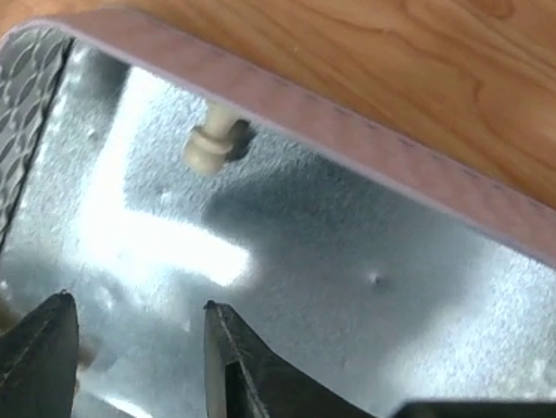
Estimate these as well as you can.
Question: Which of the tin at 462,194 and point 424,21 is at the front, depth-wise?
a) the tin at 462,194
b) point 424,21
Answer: a) the tin at 462,194

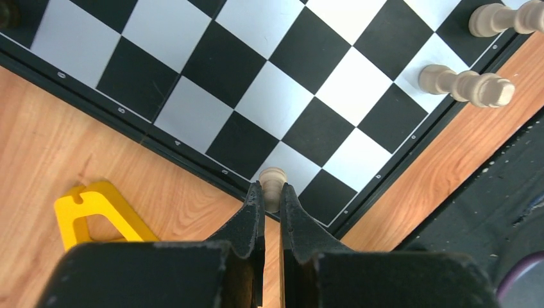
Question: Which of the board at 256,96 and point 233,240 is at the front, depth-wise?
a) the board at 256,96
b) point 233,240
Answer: b) point 233,240

